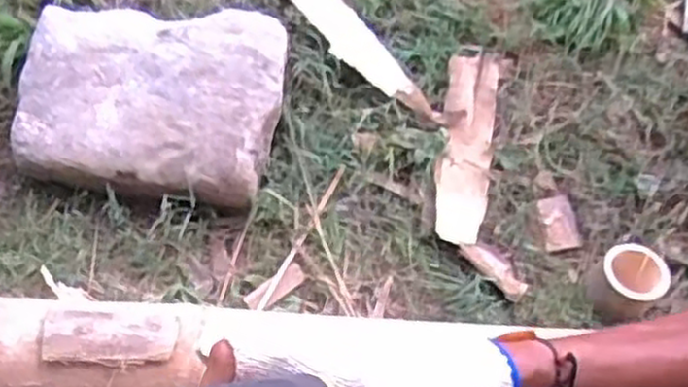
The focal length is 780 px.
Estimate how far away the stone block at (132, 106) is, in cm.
78.6
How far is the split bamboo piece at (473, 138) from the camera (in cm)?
79.4
